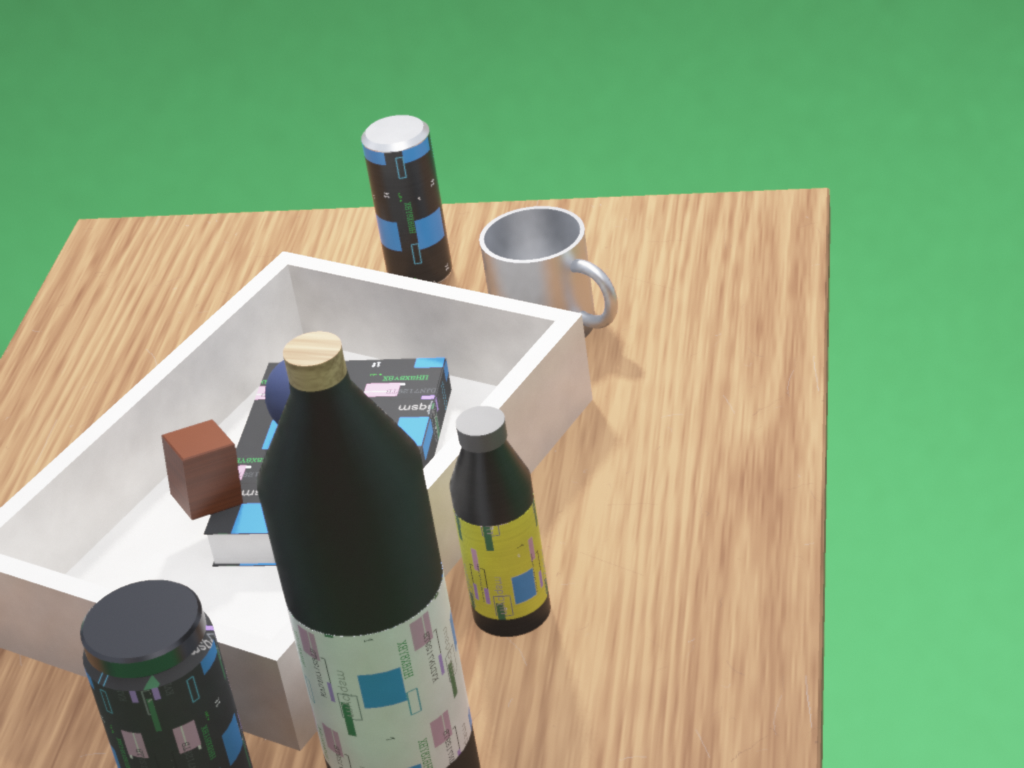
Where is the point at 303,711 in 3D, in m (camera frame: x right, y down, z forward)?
(-0.126, 0.197, 1.258)

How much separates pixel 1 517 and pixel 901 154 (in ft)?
8.013

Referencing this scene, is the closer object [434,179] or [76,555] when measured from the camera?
[76,555]

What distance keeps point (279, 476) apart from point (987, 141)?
2.679m

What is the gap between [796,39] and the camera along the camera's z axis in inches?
155.02

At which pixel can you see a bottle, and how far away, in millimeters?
(498, 527), 1271 millimeters

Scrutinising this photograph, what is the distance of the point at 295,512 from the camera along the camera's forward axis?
106.8cm

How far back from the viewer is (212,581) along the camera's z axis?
1400 millimetres

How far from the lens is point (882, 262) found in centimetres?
328.5

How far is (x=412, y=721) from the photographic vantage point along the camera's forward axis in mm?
1150

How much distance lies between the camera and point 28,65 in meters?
4.273

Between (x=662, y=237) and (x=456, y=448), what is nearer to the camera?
(x=456, y=448)

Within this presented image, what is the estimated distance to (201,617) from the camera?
116.1 centimetres

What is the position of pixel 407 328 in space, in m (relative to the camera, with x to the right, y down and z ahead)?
(-0.078, -0.041, 1.555)

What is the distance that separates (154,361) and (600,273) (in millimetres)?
365

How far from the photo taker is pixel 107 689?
3.774 ft

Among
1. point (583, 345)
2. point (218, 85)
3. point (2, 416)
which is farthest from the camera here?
point (218, 85)

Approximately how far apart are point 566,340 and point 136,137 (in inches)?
103.79
